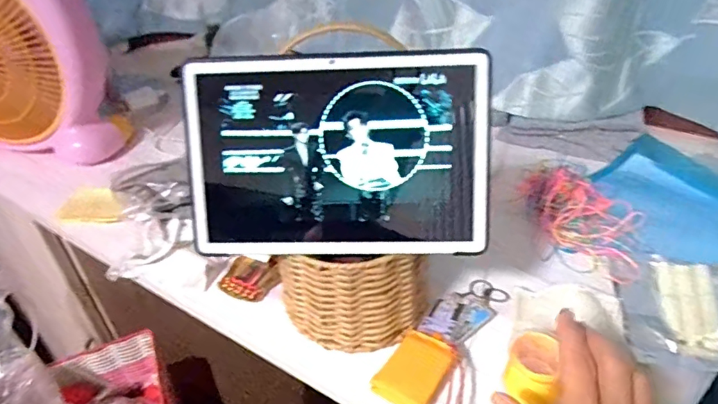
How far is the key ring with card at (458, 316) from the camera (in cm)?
49.0
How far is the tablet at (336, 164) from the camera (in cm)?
39.4
